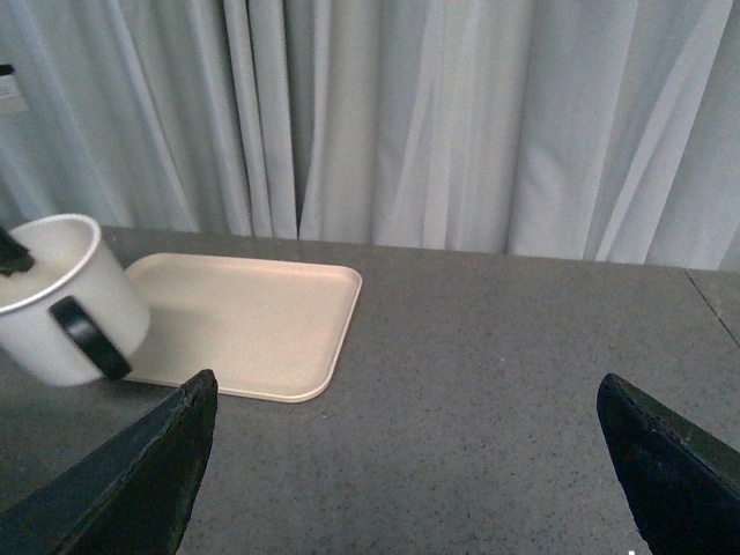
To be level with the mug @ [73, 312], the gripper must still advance 17.6 centimeters.
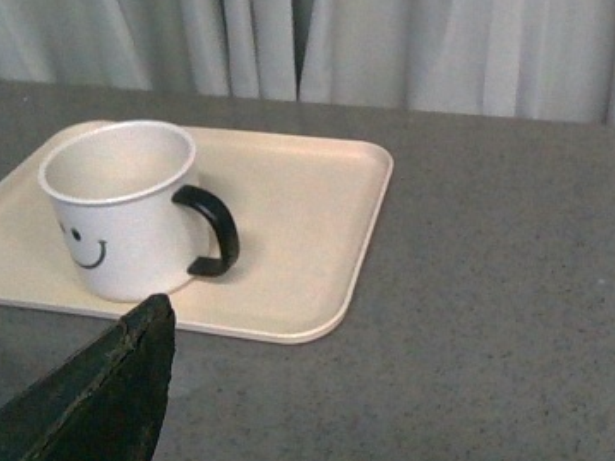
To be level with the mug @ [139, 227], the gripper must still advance 25.8 centimeters.
